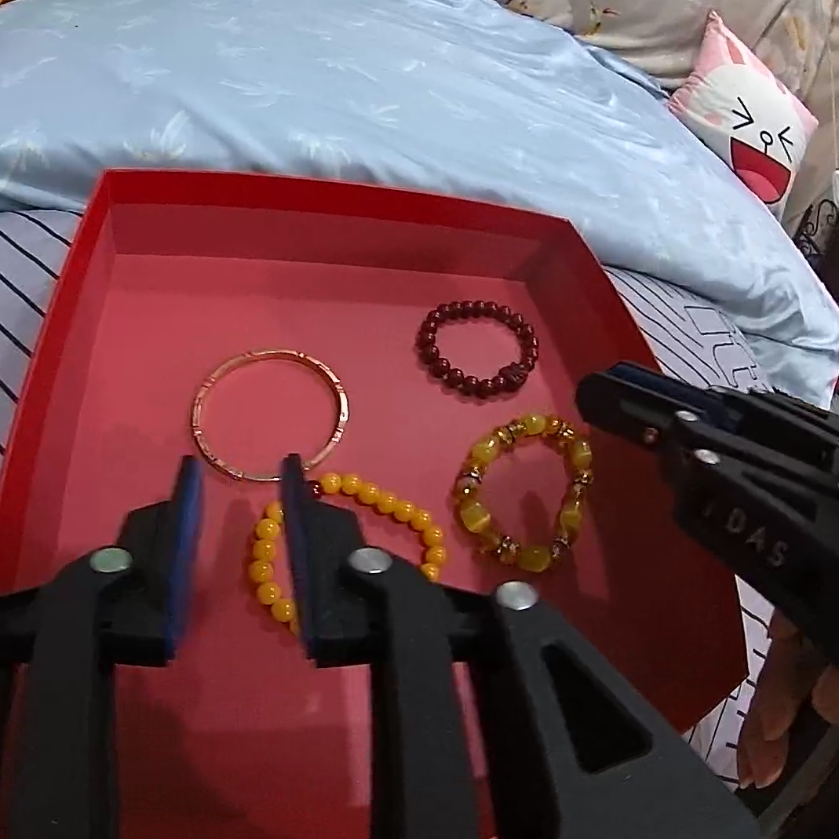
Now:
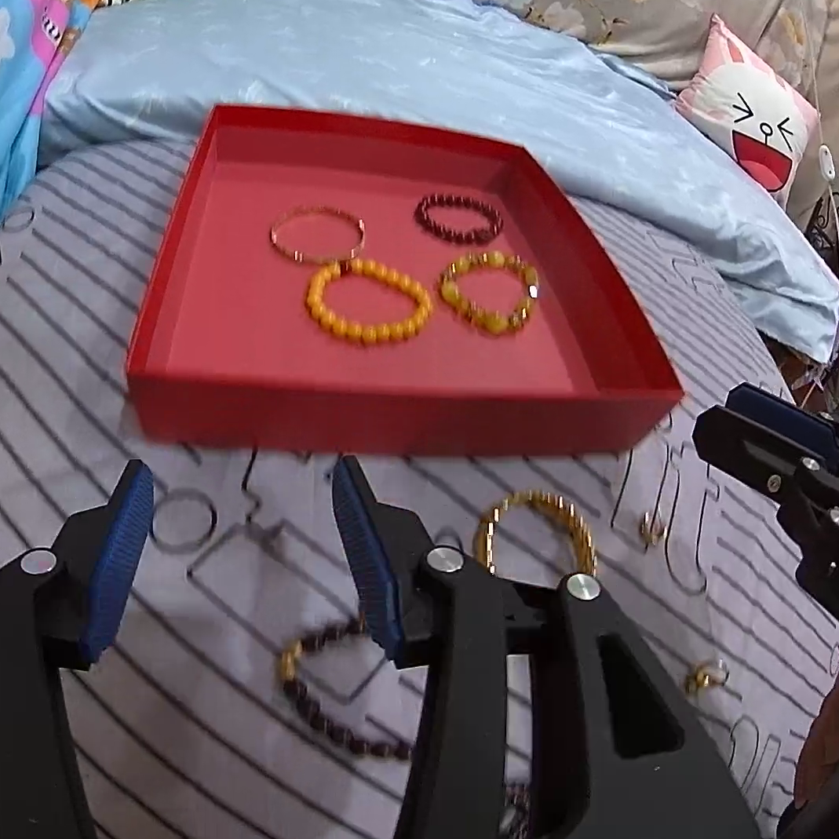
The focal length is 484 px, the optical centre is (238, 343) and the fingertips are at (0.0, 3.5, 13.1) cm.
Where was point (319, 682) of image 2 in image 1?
out of view
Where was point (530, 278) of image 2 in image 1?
[579, 455]
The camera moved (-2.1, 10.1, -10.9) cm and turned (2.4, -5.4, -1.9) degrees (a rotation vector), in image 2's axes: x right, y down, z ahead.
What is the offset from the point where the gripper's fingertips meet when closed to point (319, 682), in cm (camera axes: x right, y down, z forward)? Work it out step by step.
Same point in image 1: out of view, so can't triangulate
Depth by eye ≈ 13.4 cm
Right of the camera ≈ 2.8 cm
Down from the camera ≈ 11.6 cm
Offset = (right, down, depth) - fingertips = (2.8, 11.6, 13.4) - (0.0, 3.5, 13.1) = (2.8, 8.1, 0.3) cm
Would the fingertips close on that exact spot? no
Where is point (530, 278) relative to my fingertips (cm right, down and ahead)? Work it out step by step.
Same point in image 1: (579, 455)
Lens distortion: too large to triangulate
Depth by eye ≈ 26.3 cm
Right of the camera ≈ 18.4 cm
Down from the camera ≈ -4.1 cm
Offset = (right, down, depth) - fingertips = (18.4, -4.1, 26.3) - (0.0, 3.5, 13.1) = (18.4, -7.6, 13.2) cm
Would the fingertips close on that exact spot? no
